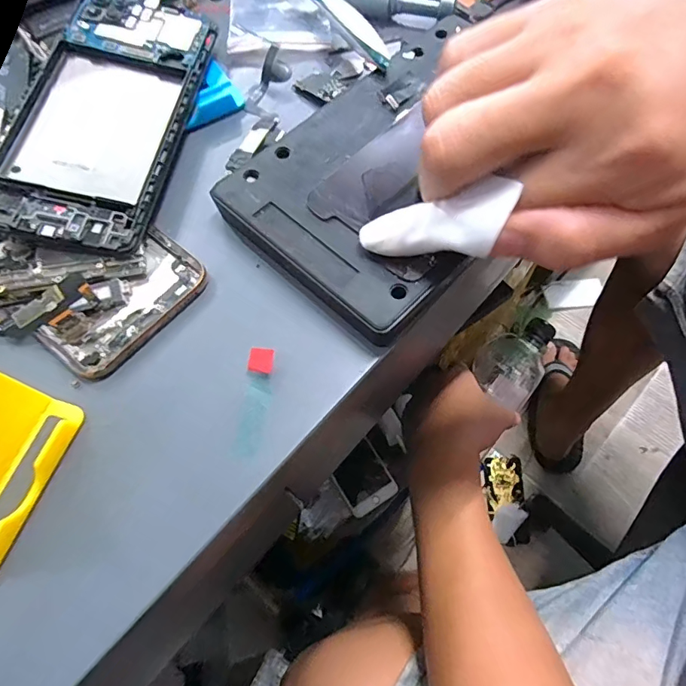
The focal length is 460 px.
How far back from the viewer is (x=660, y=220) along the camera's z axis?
6.48 inches

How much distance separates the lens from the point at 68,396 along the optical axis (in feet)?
0.632

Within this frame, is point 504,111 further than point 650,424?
No

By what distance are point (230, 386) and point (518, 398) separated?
0.389 meters

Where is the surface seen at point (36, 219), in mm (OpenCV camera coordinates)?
(-134, -53, 212)

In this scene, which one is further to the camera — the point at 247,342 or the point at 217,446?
the point at 247,342

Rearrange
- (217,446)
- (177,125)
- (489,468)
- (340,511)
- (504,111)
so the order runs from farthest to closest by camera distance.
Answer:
(489,468) > (340,511) > (177,125) > (217,446) > (504,111)

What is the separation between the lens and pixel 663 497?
0.818 meters

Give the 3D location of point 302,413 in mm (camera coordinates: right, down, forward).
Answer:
(-17, 29, 190)

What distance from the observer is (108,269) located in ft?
0.705

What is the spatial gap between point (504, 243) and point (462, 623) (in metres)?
0.244

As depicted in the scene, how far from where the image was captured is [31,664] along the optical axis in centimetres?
14.9

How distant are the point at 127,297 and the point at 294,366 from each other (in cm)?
8.3

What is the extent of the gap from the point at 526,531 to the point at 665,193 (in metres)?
0.783

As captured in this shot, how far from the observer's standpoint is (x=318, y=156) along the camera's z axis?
0.748 feet

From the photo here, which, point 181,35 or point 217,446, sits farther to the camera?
point 181,35

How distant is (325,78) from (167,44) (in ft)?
0.279

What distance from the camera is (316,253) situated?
0.673ft

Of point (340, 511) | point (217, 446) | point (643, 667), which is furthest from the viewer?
point (340, 511)

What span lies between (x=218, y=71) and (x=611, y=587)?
18.82 inches

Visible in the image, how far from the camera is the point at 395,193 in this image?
0.212m

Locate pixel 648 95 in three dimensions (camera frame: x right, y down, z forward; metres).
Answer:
(0.095, -0.076, 0.145)

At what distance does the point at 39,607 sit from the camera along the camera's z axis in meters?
0.159
